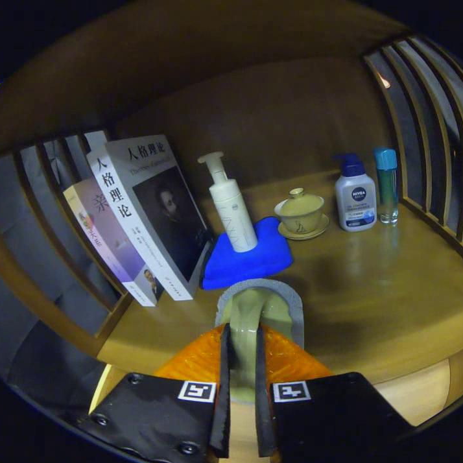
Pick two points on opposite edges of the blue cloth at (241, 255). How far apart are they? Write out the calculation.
Actual size ~ 13.0 cm
Opposite edges: (205, 269), (286, 239)
Size in the image = sqrt((286 - 205)**2 + (269 - 239)**2) = 86 px
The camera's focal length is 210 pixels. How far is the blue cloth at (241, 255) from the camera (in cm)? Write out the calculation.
Depth = focal length * actual size / size in the image = 210 * 13.0 / 86 = 31.7 cm
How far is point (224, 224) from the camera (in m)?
0.32
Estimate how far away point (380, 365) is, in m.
0.13
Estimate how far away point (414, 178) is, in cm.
26.4
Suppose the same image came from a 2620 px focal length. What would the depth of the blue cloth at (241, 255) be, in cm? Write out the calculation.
Depth = focal length * actual size / size in the image = 2620 * 13.0 / 86 = 396.0 cm
